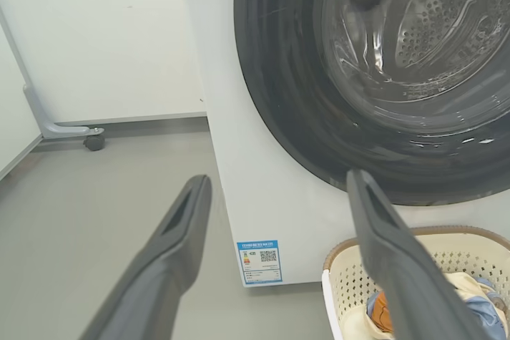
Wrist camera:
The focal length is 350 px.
If the robot picked up the wheel, it would carry it to the washing machine at 435,6 by moving it to the right in the frame.
The side of the image the washing machine at 435,6 must move toward to reach the blue-edged sticker is the left.
Left/right direction to push the basket at 473,251 to the blue-edged sticker: left.
The way the wheel must go, vertically in the frame, to land at the basket at 473,251 is down.
Pushing the washing machine at 435,6 to the wheel moves it, in depth from the camera, farther
